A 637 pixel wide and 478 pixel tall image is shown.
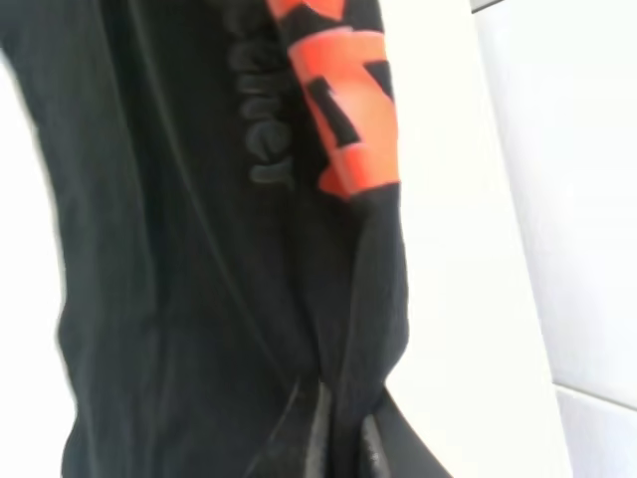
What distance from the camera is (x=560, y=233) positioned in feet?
1.821

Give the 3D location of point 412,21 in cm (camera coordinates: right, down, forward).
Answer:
(7.0, -16.1, 43.7)

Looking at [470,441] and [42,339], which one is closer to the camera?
[42,339]

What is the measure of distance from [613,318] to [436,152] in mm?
235

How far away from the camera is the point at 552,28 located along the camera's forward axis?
1.635ft

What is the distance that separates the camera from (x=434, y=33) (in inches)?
17.57

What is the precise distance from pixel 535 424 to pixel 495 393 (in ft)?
0.185

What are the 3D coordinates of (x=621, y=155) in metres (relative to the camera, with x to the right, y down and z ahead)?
(0.246, -0.070, 0.487)

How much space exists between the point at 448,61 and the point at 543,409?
304mm

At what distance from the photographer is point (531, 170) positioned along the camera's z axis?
550 mm

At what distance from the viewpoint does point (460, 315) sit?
475 mm

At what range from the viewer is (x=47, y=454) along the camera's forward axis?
0.349 metres

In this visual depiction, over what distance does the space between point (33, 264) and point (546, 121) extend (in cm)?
42.4

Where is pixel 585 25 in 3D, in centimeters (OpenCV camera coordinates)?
(21.3, -17.2, 47.8)

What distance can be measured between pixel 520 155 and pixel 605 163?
0.072m

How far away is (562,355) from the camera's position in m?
0.595

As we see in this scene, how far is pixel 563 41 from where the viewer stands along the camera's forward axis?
495 mm

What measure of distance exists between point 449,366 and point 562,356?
185 mm

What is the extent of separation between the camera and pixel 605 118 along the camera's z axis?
1.601 feet

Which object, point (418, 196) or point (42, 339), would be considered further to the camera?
point (418, 196)
